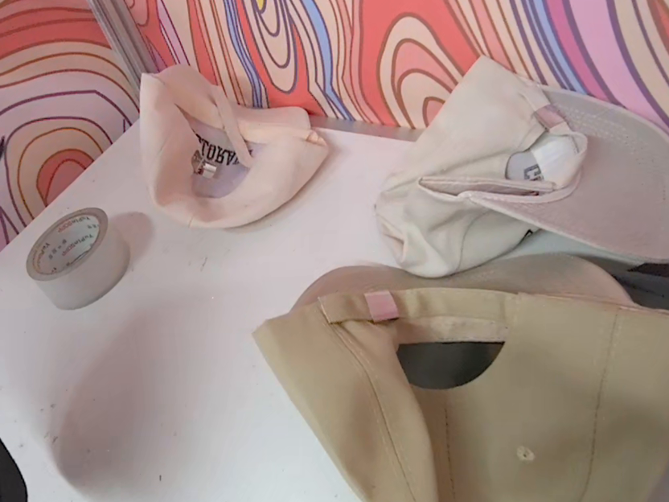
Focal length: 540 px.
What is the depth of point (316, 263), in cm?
48.2
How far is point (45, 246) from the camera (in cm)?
58.4
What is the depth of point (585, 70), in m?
0.440
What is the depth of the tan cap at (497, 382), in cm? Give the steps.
Real size ≈ 16.5 cm
Endpoints: (350, 484), (625, 294)
Size in the image = sqrt((625 - 350)^2 + (484 - 294)^2) = 334 px
Distance = focal length * real size / size in the image = 540 * 16.5 / 334 = 26.7 cm
